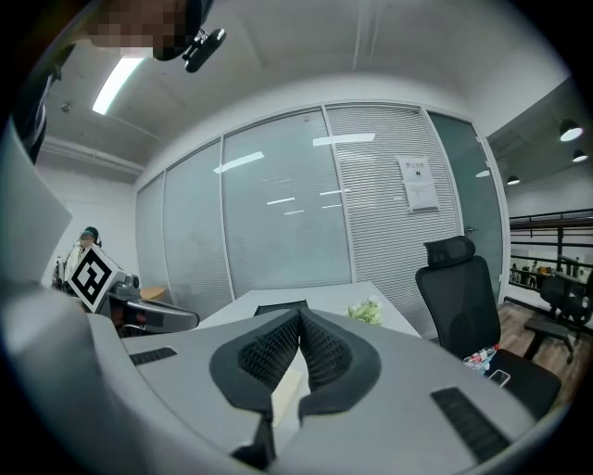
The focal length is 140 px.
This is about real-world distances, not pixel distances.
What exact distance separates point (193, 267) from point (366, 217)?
6.000ft

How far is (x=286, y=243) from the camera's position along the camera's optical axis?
117.5 centimetres

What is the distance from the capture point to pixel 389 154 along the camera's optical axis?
1.042 m

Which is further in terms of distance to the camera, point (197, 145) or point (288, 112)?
point (197, 145)

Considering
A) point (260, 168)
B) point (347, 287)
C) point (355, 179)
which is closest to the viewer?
point (347, 287)

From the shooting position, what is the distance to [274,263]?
119.3cm

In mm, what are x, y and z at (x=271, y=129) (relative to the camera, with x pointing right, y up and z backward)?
(-294, 1131, -1221)

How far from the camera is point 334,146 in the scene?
112.1 cm

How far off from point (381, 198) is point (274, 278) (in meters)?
1.135

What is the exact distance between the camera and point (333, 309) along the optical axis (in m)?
0.686

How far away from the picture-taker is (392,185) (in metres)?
1.035

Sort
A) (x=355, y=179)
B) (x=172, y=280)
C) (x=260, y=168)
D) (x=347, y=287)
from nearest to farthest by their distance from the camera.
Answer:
(x=347, y=287)
(x=355, y=179)
(x=260, y=168)
(x=172, y=280)

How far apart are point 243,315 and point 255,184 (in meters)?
1.090

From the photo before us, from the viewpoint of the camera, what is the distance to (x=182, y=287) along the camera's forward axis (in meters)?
1.374

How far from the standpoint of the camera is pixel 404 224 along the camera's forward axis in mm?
1009

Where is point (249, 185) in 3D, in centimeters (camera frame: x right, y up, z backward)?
(-47.3, 51.1, -124.4)

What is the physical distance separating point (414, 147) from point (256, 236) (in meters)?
1.766

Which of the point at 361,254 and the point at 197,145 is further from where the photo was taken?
the point at 197,145

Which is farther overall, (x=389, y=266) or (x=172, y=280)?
(x=172, y=280)

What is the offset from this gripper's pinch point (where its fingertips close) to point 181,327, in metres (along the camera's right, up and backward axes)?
(-0.146, -0.061, -0.024)

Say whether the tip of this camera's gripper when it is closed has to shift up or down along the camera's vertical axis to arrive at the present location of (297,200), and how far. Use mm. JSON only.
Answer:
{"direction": "up", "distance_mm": 375}

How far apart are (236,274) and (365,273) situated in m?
1.151

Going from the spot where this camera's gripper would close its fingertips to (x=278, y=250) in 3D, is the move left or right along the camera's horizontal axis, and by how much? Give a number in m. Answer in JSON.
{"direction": "left", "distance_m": 0.173}

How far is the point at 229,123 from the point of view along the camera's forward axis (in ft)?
4.222

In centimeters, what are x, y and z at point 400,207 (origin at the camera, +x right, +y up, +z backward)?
(85.2, 26.6, -101.8)

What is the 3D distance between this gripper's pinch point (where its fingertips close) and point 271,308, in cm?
61.8

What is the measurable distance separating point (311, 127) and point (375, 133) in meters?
0.625
